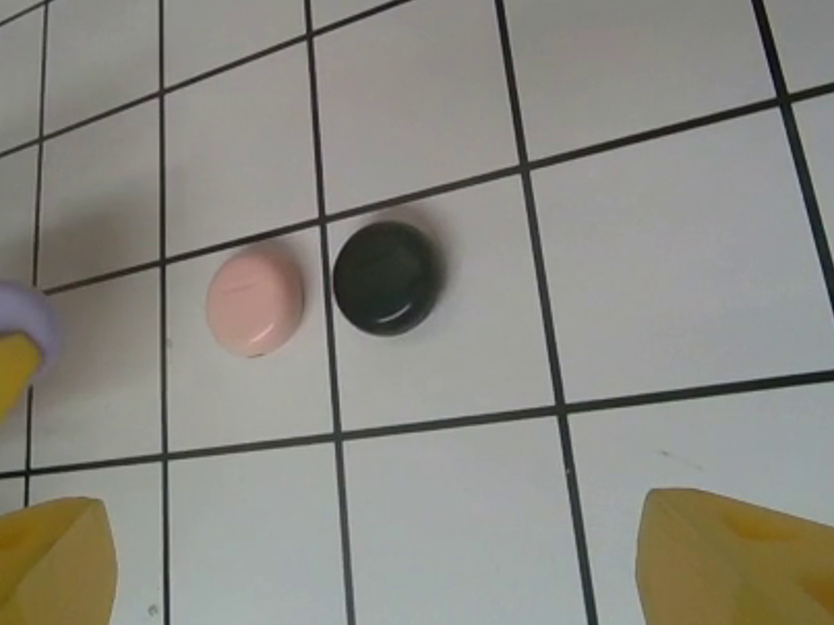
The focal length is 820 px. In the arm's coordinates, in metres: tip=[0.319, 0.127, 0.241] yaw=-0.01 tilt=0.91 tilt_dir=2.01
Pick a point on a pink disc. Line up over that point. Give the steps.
Pink disc: pixel (257, 299)
Going straight down, the gripper lands at: (698, 513)
Gap right in the image ~ -0.173 m
Gap up in the image ~ 0.095 m
Image right, in the arm's axes = (cos(yaw), sin(yaw)) = (cos(-0.01), sin(-0.01)) = (1.000, -0.010)
Image up, in the arm's axes = (-sin(yaw), cos(yaw)) = (0.010, 1.000)
Move = gap right * image right + gap up * image up = -0.173 * (1.000, -0.010) + 0.095 * (0.010, 1.000) = (-0.172, 0.097) m
New position = tip + move = (0.319, 0.127) + (-0.172, 0.097) = (0.147, 0.224) m
Length of the move = sqrt((-0.172)**2 + 0.097**2) = 0.197 m
Lined up to begin with (within 0.02 m)? 0.197 >= 0.02, so no
